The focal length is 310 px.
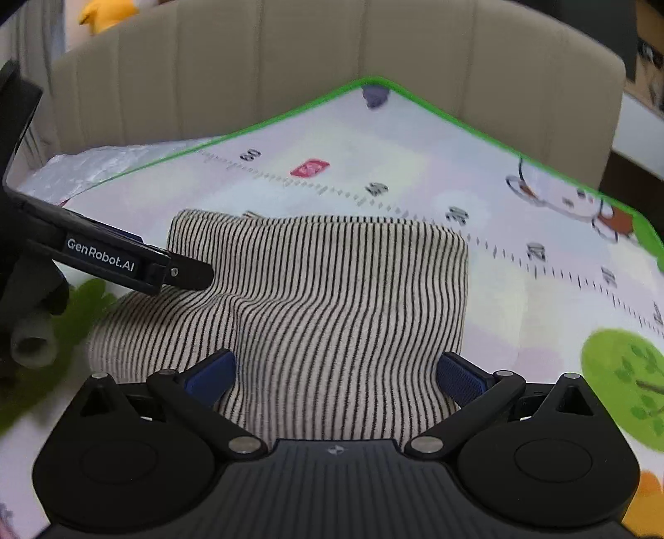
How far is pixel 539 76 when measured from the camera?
1.179ft

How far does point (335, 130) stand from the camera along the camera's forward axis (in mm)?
449

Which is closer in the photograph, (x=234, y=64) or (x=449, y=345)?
(x=449, y=345)

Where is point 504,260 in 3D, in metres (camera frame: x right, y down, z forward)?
(0.163, -0.022, 0.267)

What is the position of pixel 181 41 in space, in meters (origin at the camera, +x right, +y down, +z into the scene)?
(-0.310, -0.488, 0.424)

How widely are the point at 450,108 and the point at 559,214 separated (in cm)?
25.4

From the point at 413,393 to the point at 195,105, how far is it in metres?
0.647

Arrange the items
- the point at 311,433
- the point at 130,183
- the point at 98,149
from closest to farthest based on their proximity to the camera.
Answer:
the point at 311,433 < the point at 130,183 < the point at 98,149

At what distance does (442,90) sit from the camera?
42.7cm

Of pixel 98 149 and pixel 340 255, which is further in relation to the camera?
pixel 98 149

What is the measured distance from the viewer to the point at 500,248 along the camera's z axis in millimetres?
280

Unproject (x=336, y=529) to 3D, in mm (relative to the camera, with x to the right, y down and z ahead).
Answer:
(0, 37, 36)

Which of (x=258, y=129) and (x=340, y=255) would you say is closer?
(x=340, y=255)

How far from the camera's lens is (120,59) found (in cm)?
44.5

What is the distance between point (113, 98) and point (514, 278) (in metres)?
0.871

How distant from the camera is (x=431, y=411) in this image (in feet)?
0.397

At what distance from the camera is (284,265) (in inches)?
7.12

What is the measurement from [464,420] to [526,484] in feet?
0.086

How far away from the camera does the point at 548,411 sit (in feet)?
0.203

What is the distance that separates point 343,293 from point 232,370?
64 mm

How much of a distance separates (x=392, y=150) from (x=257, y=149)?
0.203 meters

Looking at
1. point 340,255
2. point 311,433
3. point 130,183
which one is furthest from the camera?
point 130,183

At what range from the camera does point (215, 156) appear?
1.353ft
